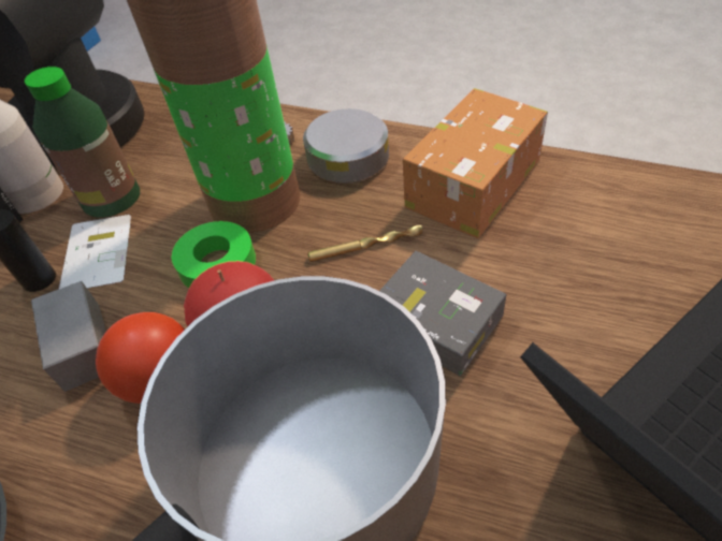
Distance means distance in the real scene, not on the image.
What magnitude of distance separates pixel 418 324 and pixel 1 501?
0.284 m

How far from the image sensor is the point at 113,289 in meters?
0.526

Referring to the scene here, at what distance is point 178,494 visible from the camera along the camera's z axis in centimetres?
35.0

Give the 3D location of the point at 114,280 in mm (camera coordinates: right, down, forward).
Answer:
(-214, 9, 531)

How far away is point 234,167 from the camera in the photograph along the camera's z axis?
0.499 metres

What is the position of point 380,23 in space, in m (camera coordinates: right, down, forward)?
(0.082, -0.993, 2.364)

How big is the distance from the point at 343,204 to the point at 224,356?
0.717 feet

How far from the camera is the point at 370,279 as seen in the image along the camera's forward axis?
0.507m

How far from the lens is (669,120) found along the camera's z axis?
181.3cm

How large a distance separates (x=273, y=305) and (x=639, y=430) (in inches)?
10.10

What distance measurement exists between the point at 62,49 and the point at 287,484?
47.4 cm

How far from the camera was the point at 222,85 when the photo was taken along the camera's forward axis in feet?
1.453

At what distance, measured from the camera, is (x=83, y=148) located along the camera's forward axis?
53.1cm

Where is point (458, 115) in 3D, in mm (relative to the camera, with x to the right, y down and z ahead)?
(92, -147, 551)

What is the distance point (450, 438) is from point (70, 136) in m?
0.401

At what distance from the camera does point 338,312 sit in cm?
40.9

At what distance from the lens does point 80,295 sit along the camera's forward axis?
47.8cm
